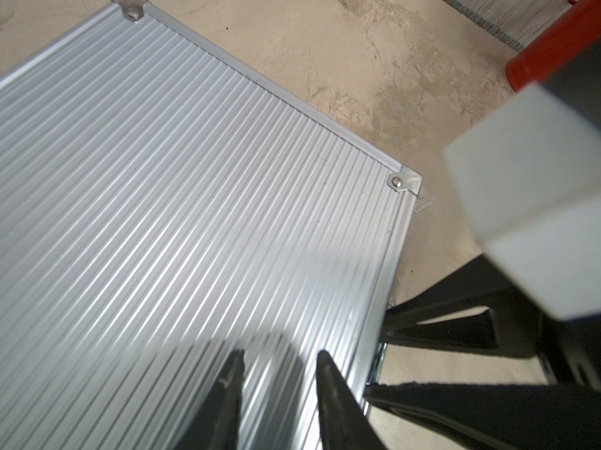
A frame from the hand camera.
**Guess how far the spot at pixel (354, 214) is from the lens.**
Roughly 13.5 cm.

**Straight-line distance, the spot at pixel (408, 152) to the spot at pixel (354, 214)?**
14.3 cm or so.

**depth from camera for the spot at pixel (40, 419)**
Roughly 7.6 cm.

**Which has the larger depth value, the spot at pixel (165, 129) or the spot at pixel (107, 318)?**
I'd go with the spot at pixel (165, 129).

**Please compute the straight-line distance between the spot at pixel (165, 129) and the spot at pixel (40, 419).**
11.3 cm or so.

